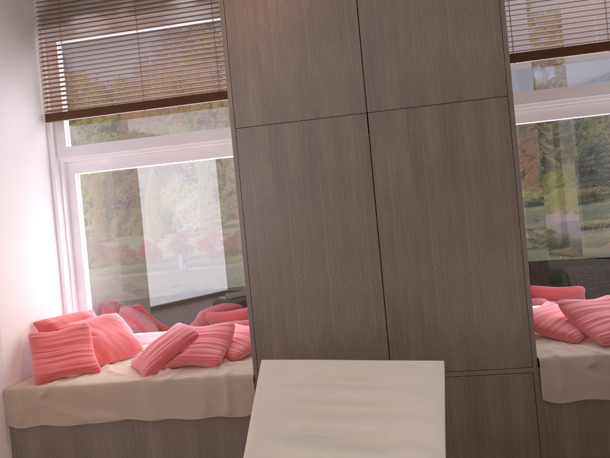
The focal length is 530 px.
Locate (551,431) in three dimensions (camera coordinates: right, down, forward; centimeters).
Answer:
(119, 98, 255)

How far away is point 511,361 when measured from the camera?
8.43 ft

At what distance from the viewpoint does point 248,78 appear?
2719 millimetres

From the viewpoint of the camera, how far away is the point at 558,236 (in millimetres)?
3217

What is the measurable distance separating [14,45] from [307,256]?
2.28 m

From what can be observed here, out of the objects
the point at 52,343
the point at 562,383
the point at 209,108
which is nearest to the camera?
the point at 562,383

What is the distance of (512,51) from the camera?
3.10 meters

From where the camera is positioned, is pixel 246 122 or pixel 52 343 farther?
pixel 52 343

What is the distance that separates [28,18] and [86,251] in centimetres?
156

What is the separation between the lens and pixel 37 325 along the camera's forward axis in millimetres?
3184

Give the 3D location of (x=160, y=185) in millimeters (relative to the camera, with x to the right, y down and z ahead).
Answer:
(-969, -294, 3542)

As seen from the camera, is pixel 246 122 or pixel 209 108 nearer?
pixel 246 122

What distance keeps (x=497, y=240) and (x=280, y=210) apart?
3.54 ft

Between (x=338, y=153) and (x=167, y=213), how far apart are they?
55.9 inches

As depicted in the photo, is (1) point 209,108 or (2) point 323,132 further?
(1) point 209,108

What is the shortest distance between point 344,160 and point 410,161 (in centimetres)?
33

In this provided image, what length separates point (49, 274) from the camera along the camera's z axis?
3.40 metres

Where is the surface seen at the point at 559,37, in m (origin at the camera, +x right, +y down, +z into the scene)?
(1.51, -1.14, 3.14)

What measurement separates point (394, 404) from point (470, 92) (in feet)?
5.12

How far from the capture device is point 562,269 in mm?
3215

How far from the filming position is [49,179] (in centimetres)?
349

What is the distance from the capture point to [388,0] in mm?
2620

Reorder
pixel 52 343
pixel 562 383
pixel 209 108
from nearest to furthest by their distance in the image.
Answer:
pixel 562 383 → pixel 52 343 → pixel 209 108
